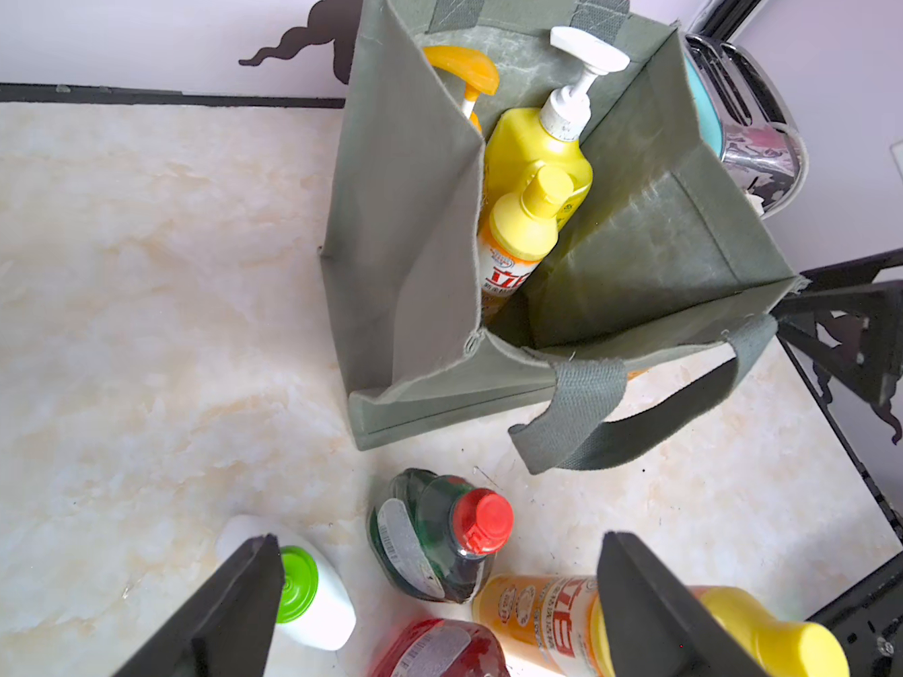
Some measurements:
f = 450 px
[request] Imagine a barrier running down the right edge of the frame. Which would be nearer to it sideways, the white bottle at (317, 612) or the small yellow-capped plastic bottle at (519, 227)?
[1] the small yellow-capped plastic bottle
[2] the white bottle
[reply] 1
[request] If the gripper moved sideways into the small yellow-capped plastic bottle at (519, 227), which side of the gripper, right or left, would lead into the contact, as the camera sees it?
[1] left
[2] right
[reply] 2
